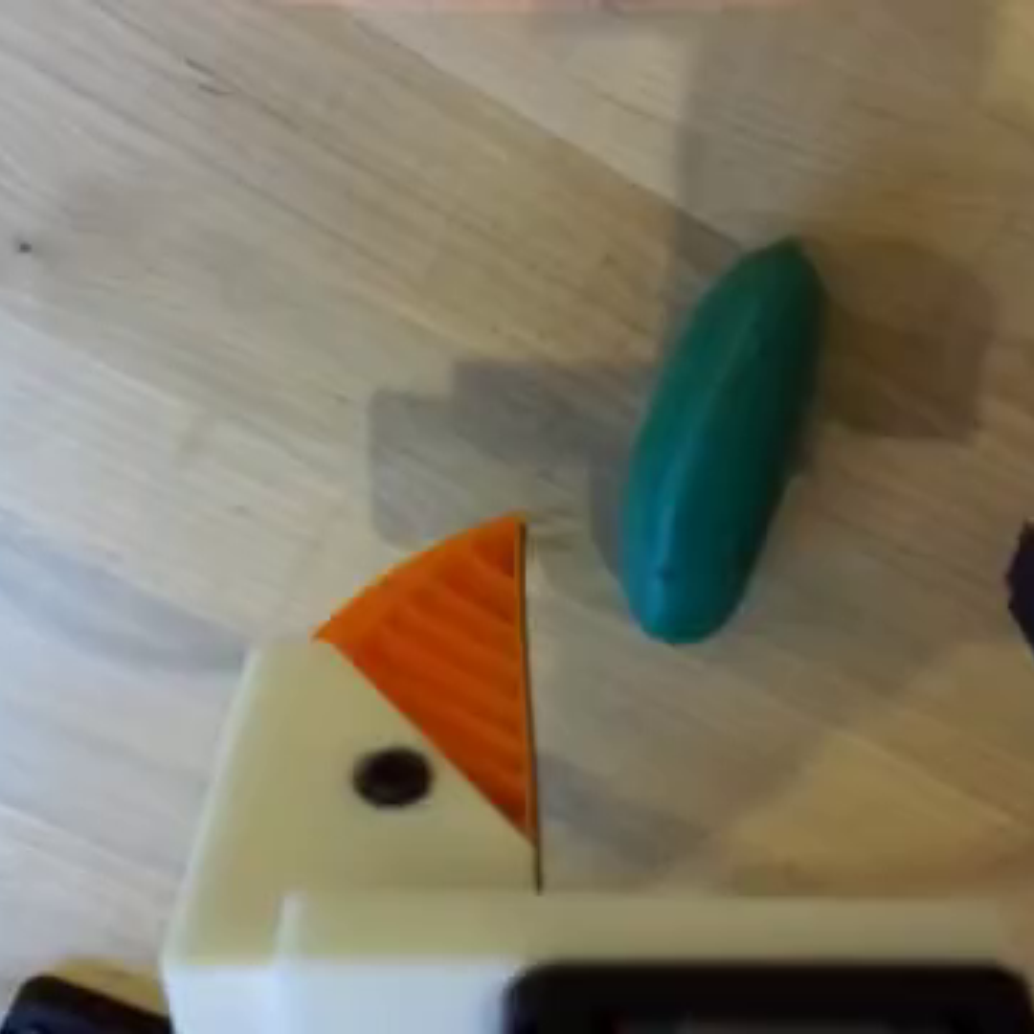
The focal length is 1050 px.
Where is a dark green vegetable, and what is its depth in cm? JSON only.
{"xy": [739, 383], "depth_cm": 20.7}
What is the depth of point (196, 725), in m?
0.281
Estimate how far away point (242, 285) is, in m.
0.229
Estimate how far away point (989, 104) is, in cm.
21.0
